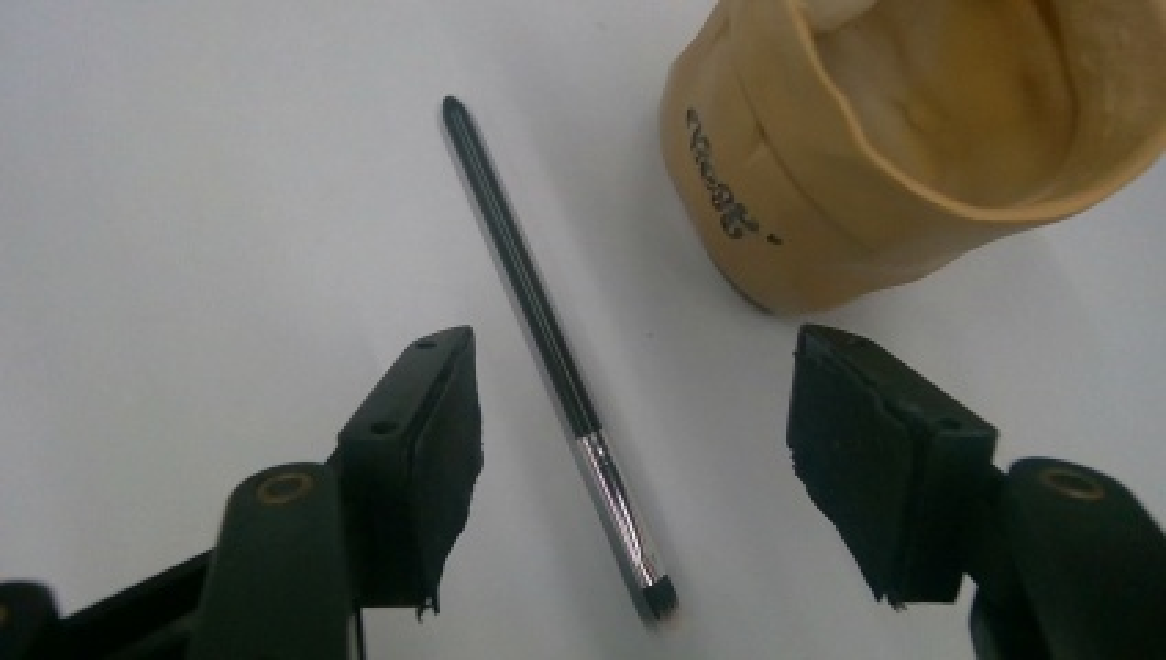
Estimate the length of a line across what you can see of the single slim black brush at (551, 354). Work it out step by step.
Real span ~ 15.4 cm
Opposite edges: (443, 99), (663, 618)
Span in pixels = sqrt((663 - 443)**2 + (618 - 99)**2) = 564 px
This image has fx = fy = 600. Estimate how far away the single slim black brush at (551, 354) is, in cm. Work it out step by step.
Depth = focal length * real span / span in pixels = 600 * 15.4 / 564 = 16.4 cm
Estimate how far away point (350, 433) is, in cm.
6.8
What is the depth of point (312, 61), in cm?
17.2
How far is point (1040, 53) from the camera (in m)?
0.124
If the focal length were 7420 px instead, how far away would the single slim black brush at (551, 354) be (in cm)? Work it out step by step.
Depth = focal length * real span / span in pixels = 7420 * 15.4 / 564 = 202.6 cm
